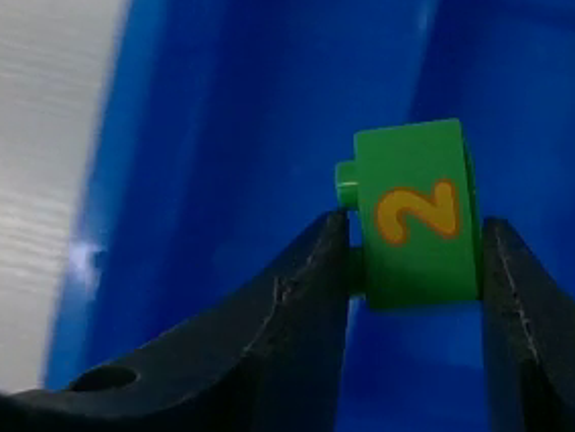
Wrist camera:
Of the two, the spot at (234,53) and the spot at (332,357), which one is farther back? the spot at (234,53)
Given the spot at (5,96) and the spot at (385,284), return the one farther from the camera. the spot at (5,96)
What is the depth value of the spot at (380,100)? 33 cm
Give the depth of the spot at (403,301) relative to the camera. 14 cm
I want to know how far the spot at (502,252) is from the camera. 12 cm
Any idea how far the spot at (5,96) is from the spot at (385,284)? 25 cm
